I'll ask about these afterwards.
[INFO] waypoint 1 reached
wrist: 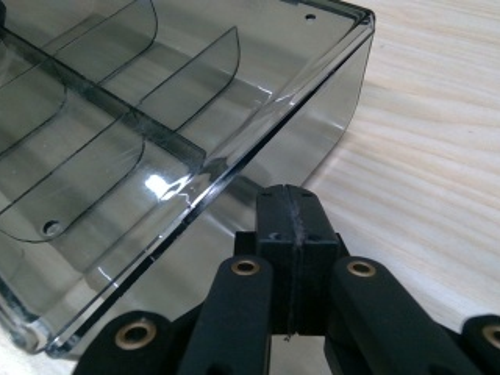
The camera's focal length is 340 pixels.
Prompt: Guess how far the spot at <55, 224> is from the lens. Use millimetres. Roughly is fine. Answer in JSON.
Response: {"result_mm": 119}

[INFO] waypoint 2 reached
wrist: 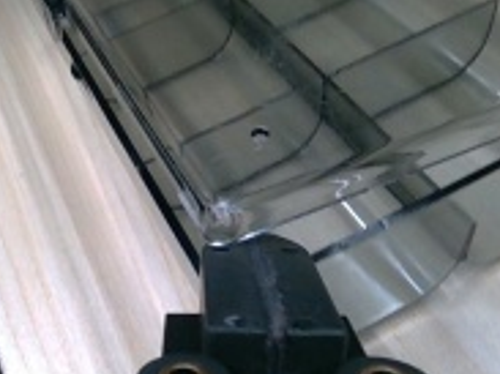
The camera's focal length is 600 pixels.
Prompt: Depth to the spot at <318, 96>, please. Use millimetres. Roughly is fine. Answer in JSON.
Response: {"result_mm": 205}

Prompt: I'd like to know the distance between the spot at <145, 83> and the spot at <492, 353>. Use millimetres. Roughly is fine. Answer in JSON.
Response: {"result_mm": 144}

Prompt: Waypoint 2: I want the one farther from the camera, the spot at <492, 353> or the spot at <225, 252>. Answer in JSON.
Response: {"result": "spot at <492, 353>"}

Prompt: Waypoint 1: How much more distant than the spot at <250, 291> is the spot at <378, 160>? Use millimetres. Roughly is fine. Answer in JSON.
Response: {"result_mm": 74}

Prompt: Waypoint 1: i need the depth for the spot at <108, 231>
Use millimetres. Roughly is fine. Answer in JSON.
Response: {"result_mm": 112}

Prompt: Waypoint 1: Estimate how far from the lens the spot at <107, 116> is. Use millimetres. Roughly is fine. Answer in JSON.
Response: {"result_mm": 160}

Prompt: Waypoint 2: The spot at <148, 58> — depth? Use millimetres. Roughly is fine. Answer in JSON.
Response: {"result_mm": 228}

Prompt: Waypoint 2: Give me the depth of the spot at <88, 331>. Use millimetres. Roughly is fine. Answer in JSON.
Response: {"result_mm": 157}

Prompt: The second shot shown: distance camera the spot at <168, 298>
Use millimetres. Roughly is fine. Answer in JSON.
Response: {"result_mm": 162}

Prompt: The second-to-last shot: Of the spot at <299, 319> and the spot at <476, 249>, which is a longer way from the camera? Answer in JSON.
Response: {"result": "spot at <476, 249>"}

